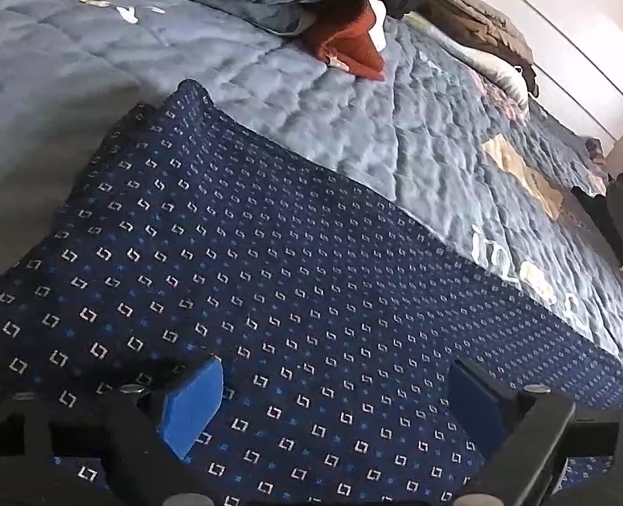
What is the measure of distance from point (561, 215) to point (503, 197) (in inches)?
8.78

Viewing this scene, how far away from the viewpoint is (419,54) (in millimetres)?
991

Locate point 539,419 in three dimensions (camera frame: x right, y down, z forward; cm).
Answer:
(4.4, 3.3, 8.6)

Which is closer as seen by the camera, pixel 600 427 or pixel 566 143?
pixel 600 427

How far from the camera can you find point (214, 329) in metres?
0.170

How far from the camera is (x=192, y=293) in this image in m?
0.177

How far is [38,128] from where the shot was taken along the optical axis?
23.3cm

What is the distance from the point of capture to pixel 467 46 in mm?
1306

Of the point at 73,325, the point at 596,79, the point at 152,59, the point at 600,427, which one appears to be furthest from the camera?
the point at 596,79

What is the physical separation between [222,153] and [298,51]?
32.3cm

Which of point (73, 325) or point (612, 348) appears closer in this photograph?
point (73, 325)

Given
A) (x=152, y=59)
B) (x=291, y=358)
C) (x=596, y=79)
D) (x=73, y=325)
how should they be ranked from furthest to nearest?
(x=596, y=79) → (x=152, y=59) → (x=291, y=358) → (x=73, y=325)

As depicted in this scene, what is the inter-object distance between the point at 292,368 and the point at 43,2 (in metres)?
0.342

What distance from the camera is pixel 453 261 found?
14.50 inches

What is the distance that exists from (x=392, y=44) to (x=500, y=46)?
66.3cm

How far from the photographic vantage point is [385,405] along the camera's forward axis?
193 millimetres

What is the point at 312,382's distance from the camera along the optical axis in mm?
181

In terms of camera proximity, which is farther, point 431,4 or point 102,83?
point 431,4

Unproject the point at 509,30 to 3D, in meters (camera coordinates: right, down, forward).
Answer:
(0.608, -0.690, 1.334)

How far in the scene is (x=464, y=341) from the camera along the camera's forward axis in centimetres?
28.0

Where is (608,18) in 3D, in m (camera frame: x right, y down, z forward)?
(1.092, -0.871, 1.435)

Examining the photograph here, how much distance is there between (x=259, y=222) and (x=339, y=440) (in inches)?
4.56

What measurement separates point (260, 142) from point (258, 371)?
0.191 meters
